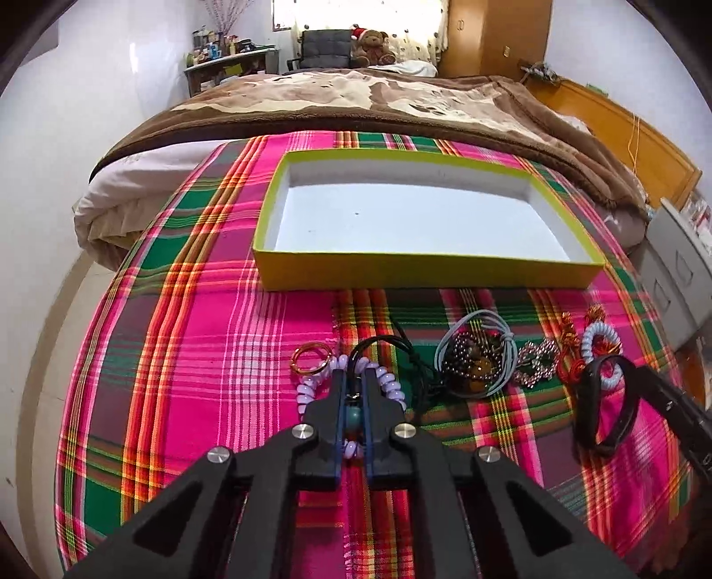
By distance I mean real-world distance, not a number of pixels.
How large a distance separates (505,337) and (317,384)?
4.27 inches

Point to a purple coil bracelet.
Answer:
[391,383]

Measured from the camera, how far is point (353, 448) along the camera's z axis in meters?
0.111

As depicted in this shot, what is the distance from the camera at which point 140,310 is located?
0.153 metres

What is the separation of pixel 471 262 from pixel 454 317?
0.118 feet

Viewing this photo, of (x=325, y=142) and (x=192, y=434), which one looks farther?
(x=325, y=142)

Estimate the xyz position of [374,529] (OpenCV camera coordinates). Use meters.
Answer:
(0.010, 0.100, 0.093)

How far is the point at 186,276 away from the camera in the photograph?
0.172 metres

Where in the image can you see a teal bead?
(354,416)

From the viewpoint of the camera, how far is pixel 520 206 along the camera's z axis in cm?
24.9

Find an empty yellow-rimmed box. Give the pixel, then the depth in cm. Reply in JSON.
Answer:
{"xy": [422, 269], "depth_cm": 15.7}

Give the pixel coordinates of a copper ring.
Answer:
(311,358)

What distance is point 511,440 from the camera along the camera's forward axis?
0.117 m

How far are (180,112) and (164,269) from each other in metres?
0.689

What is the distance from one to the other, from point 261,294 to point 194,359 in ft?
0.193

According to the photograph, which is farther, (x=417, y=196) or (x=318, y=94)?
(x=318, y=94)

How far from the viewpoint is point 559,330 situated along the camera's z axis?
159 millimetres

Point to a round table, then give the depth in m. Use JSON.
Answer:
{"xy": [187, 338], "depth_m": 0.145}

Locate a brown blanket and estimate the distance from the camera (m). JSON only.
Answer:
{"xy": [356, 102], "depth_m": 0.656}

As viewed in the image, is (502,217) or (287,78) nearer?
(502,217)

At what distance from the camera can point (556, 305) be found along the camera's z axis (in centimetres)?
17.1

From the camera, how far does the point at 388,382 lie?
13.4cm

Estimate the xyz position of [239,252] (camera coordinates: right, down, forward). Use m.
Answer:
(-0.083, -0.040, 0.188)
